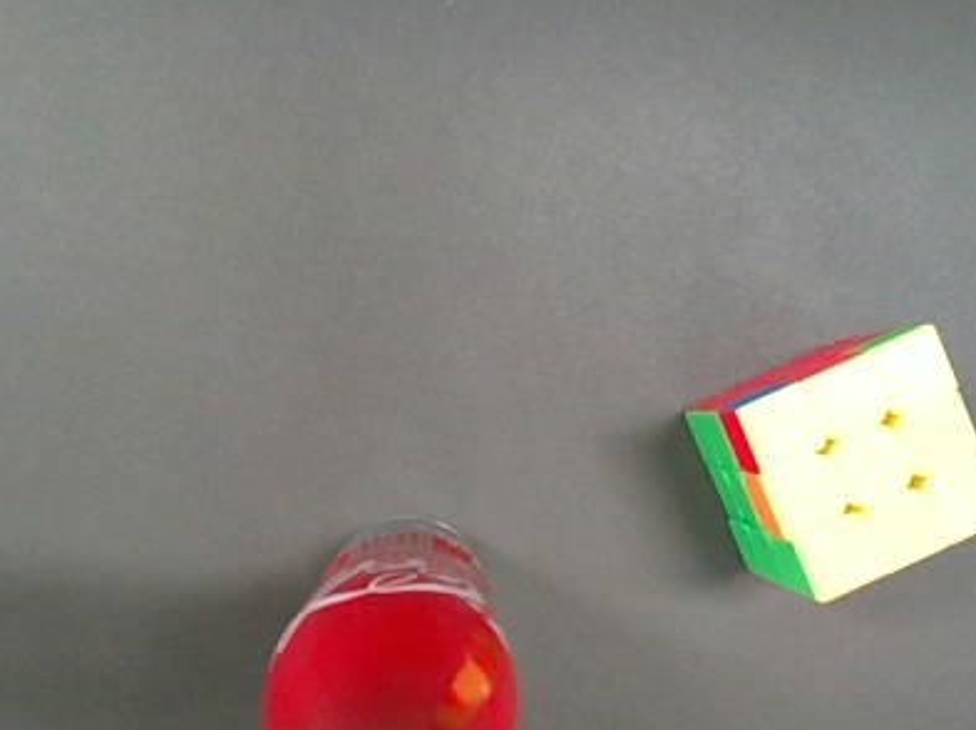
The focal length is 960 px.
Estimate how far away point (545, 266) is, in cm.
26.1
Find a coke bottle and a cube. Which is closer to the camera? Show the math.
Coke bottle: at (391, 711), depth: about 14.3 cm
Cube: at (848, 468), depth: about 22.4 cm
Compare the depths: 14.3 < 22.4
Closer: coke bottle
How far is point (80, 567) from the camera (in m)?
0.266
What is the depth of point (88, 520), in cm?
26.4
